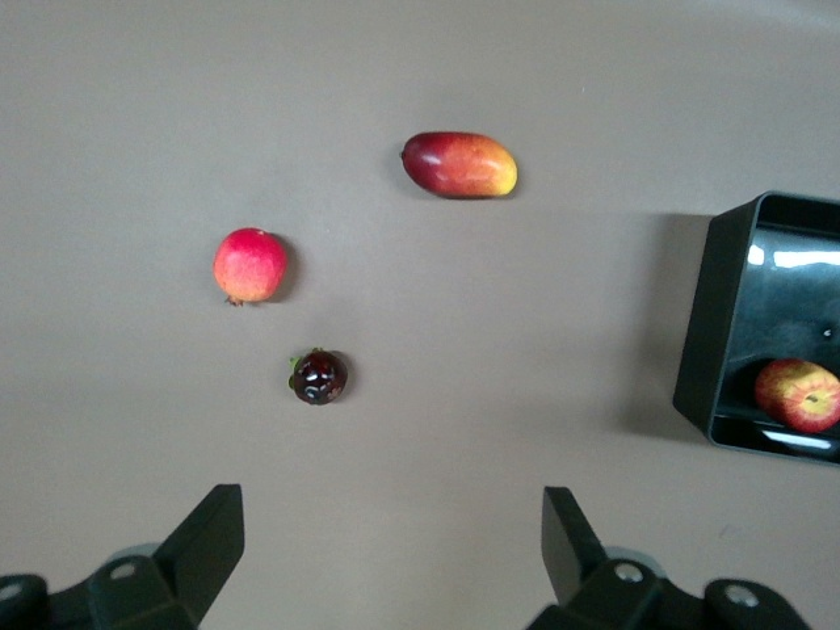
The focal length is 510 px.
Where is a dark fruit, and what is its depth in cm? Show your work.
Location: (319, 373)
Opposite edges: (297, 396), (336, 357)
Span in the image = sqrt((336 - 297)^2 + (396 - 357)^2) = 55 px
Physical span ≈ 5.9 cm
Distance from the camera = focal length * physical span / span in the image = 510 * 5.9 / 55 = 54.7 cm
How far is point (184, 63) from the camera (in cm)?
57.4
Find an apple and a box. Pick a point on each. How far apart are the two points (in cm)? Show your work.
Apple: pixel (797, 393), depth ≈ 50.1 cm
Box: pixel (765, 307), depth ≈ 56.0 cm
Gap in the image plane ≈ 8.7 cm
Depth gap = 56.0 - 50.1 = 5.9 cm
Total distance = sqrt(gap in the image plane^2 + depth gap^2) = sqrt(8.7^2 + 5.9^2) = 10.5 cm
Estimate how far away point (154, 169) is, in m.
0.587
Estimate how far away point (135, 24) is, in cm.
57.3
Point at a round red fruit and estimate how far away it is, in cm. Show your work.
Location: (250, 265)
Opposite edges: (233, 231), (267, 298)
Span in the image = sqrt((267 - 233)^2 + (298 - 231)^2) = 75 px
Physical span ≈ 7.7 cm
Distance from the camera = focal length * physical span / span in the image = 510 * 7.7 / 75 = 52.4 cm
